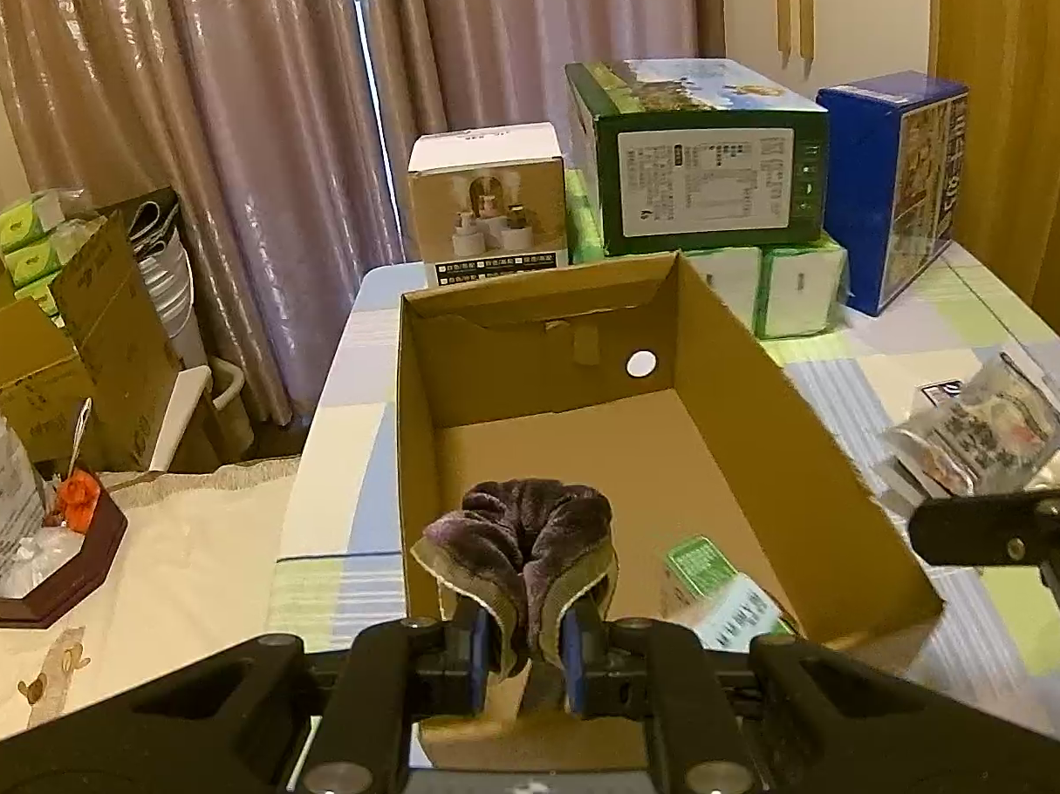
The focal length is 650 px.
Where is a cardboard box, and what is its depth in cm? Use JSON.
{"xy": [486, 191], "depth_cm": 52.5}
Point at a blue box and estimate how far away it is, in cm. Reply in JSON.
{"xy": [893, 128], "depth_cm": 47.7}
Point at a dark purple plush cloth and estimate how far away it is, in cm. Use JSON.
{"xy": [515, 533], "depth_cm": 14.9}
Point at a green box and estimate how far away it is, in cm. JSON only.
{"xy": [689, 152], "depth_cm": 47.8}
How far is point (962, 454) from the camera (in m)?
0.155
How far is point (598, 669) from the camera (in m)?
0.098
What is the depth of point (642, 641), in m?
0.101
